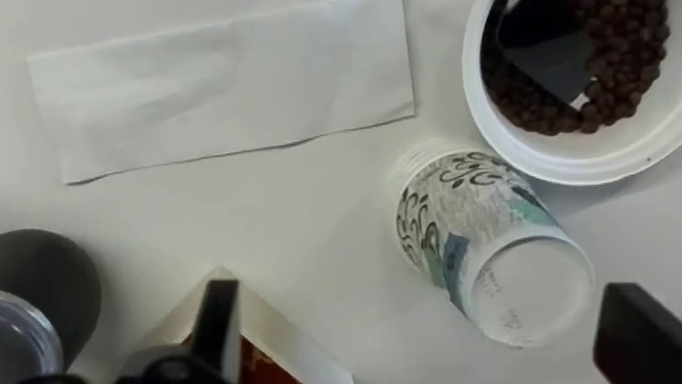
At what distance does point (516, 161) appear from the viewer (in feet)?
1.345

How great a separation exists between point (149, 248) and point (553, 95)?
0.283m

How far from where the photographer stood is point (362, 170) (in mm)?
450

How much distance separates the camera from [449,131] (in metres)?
0.449

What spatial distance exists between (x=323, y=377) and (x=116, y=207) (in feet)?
0.594

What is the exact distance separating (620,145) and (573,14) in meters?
0.088

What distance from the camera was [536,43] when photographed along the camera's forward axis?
40.7 cm

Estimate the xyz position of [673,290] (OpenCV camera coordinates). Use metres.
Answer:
(0.241, 0.073, 0.506)

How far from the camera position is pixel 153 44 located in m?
0.410

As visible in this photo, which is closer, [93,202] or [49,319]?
[49,319]

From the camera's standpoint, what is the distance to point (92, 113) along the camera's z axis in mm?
417

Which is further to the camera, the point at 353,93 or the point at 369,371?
the point at 369,371

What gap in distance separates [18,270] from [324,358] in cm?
21.7

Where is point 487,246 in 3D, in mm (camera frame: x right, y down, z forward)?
(68, 26, 318)

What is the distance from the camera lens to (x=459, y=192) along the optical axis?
1.217ft

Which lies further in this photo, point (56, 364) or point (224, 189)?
point (224, 189)

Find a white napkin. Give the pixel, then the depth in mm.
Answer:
[232, 85], 423 mm

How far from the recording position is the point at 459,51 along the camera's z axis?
435mm
